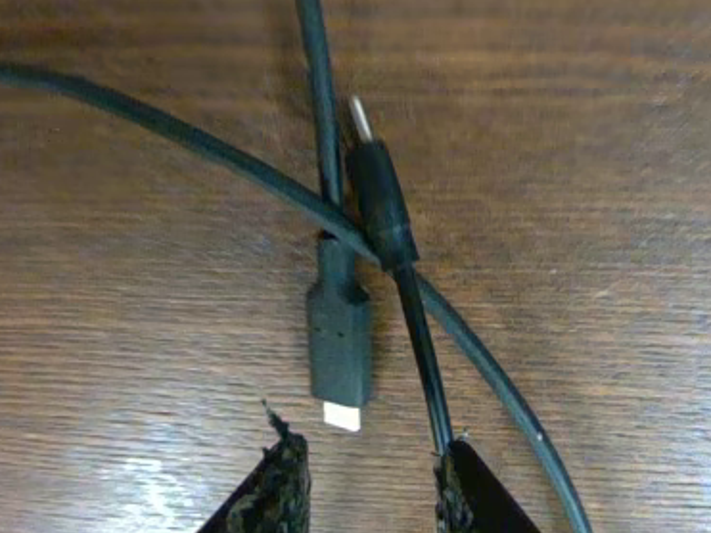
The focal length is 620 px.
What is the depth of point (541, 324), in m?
0.121
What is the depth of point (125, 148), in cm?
12.1
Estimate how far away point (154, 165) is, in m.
0.121
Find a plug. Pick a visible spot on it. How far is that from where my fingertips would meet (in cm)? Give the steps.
Where the fingertips would meet: at (380, 470), depth ≈ 9.5 cm
Plug: at (340, 313), depth ≈ 12.0 cm
Forward = object depth - fingertip depth = 12.0 - 9.5 = 2.5 cm
Right of the fingertips ≈ -0.8 cm
Down from the fingertips ≈ -2.2 cm
Total distance = √(forward² + right² + down²) = √(2.5² + (-0.8)² + (-2.2)²) = 3.4 cm
